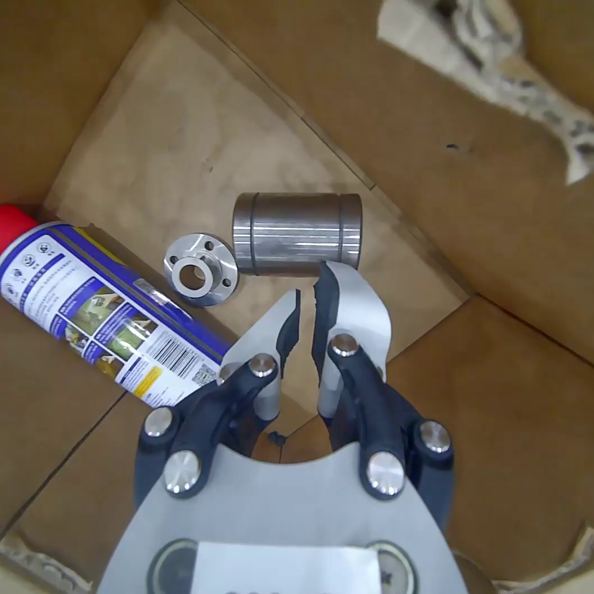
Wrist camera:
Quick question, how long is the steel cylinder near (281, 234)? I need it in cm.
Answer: About 6.7 cm.
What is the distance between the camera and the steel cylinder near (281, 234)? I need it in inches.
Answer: It's about 5.4 in away.
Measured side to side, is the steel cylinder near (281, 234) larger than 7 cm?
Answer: No.
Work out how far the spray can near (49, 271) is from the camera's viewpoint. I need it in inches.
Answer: Roughly 5.9 in.
